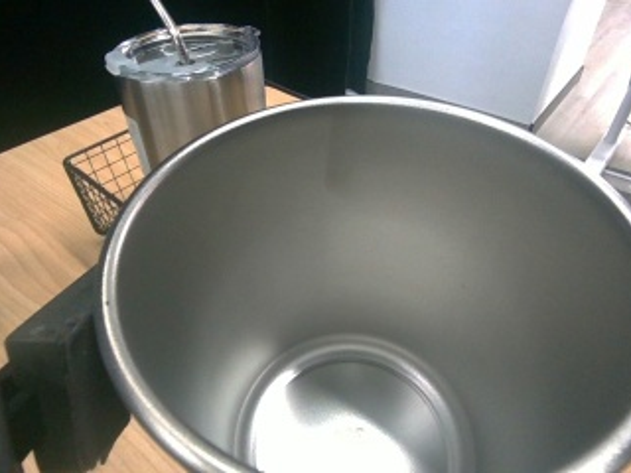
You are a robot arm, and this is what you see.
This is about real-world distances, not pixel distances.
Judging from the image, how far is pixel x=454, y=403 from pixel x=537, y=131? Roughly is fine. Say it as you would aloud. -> seventy-seven inches
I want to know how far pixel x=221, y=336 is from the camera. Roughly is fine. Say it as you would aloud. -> four inches
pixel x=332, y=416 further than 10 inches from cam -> nope
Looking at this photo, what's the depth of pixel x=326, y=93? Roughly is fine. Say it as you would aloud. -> sixty-three inches
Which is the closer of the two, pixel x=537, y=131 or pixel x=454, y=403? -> pixel x=454, y=403
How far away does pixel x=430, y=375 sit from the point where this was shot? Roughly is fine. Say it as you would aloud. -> five inches
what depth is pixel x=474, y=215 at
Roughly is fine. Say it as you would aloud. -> four inches
